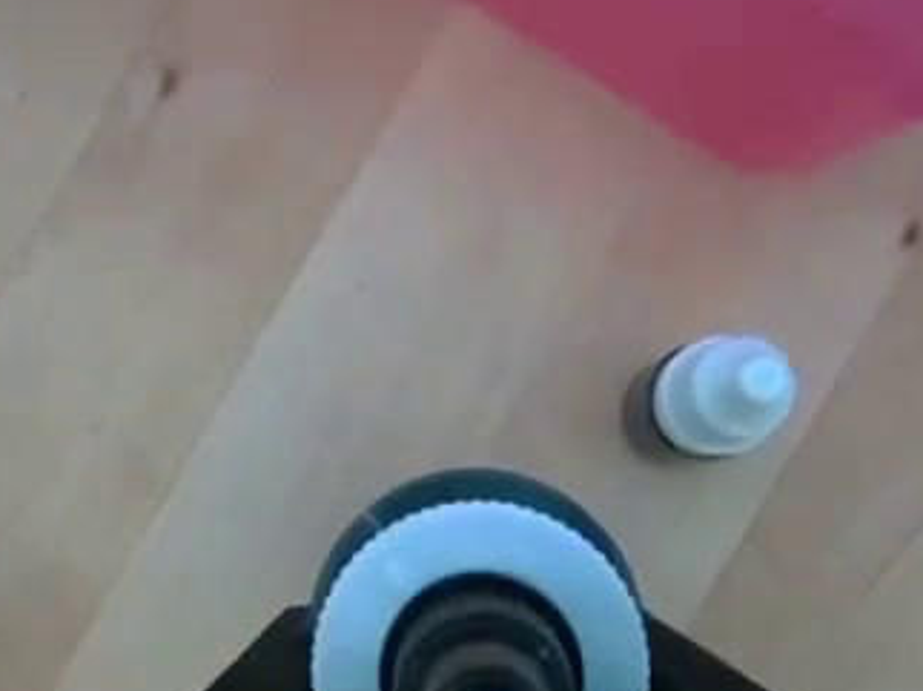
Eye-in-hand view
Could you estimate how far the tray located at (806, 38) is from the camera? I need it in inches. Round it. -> About 5 inches.
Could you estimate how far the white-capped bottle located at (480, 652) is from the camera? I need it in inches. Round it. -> About 3 inches.
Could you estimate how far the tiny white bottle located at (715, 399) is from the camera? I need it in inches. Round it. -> About 5 inches.
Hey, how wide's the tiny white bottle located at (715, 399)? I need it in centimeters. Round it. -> About 2 centimeters.
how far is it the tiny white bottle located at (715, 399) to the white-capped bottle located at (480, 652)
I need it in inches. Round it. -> About 3 inches.
